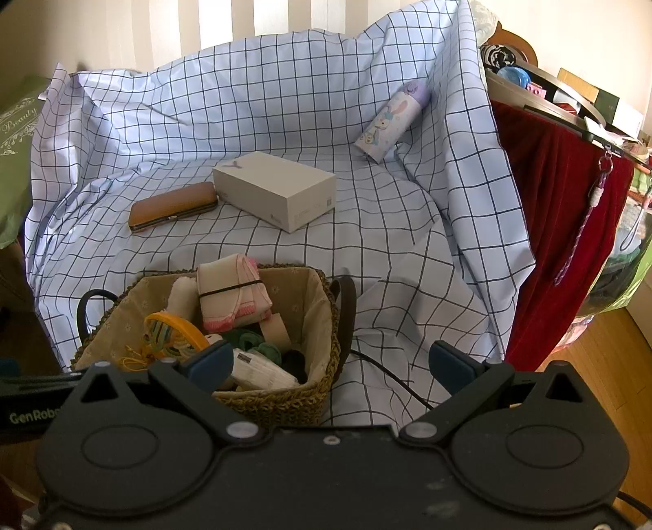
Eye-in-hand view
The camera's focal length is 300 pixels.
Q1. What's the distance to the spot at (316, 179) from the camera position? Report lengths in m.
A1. 0.39

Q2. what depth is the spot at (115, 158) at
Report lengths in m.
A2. 0.53

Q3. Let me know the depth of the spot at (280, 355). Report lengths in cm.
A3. 29

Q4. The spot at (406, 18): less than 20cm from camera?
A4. No

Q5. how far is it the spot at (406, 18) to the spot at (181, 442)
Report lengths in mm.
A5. 704

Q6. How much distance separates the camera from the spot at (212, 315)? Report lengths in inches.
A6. 11

